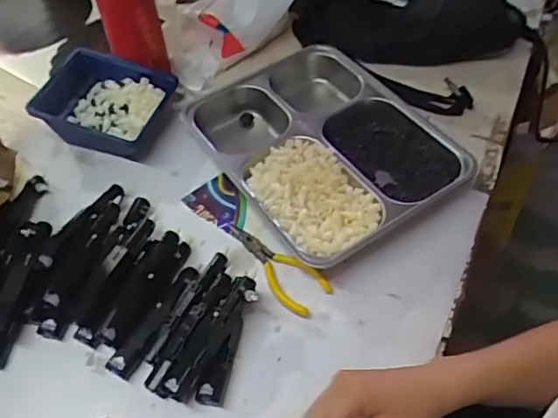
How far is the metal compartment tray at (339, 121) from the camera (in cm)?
61.7
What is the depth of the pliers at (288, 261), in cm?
53.9
